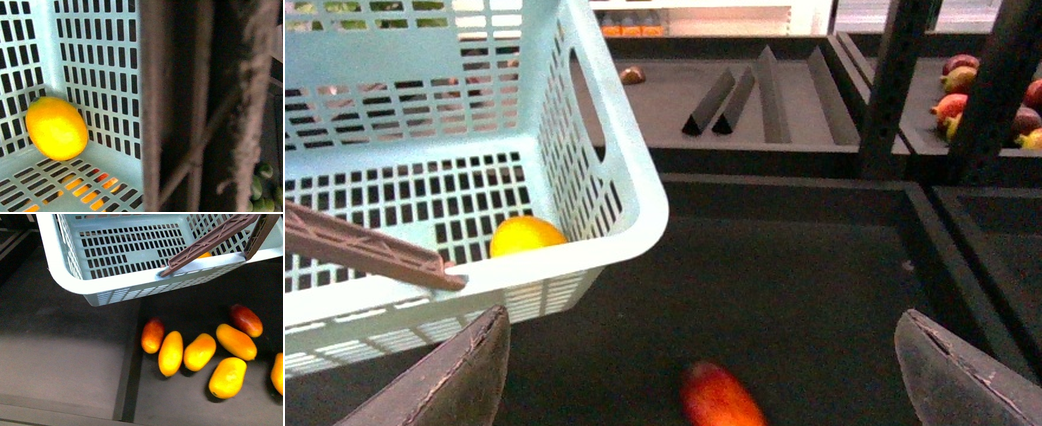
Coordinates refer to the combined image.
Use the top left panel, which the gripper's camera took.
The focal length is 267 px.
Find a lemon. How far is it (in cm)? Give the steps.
Position in the image: (56, 129)
Edges: (39, 98), (73, 157)
Span in the image = √((73 − 39)² + (157 − 98)²) = 68 px
Actual span ≈ 7.5 cm
Depth = focal length × actual span ÷ span in the image = 267 × 7.5 ÷ 68 = 29.4 cm
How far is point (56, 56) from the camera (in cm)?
30.7
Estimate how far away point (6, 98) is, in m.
0.289
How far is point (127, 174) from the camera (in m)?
0.302
